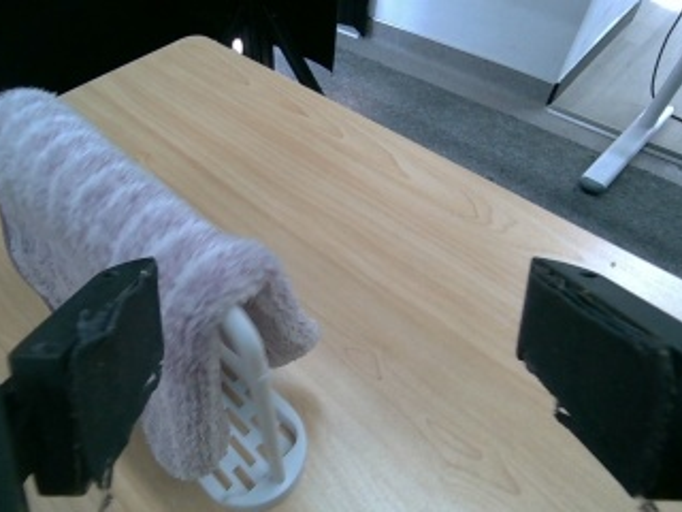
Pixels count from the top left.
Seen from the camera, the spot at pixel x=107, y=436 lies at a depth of 7 cm.
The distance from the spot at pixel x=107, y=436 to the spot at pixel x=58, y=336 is 2 cm.
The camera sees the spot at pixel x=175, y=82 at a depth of 52 cm.
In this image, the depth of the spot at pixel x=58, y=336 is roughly 6 cm.
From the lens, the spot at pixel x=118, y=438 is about 7 cm away.
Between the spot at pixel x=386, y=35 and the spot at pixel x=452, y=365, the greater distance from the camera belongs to the spot at pixel x=386, y=35.
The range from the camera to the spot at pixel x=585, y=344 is 8 cm.
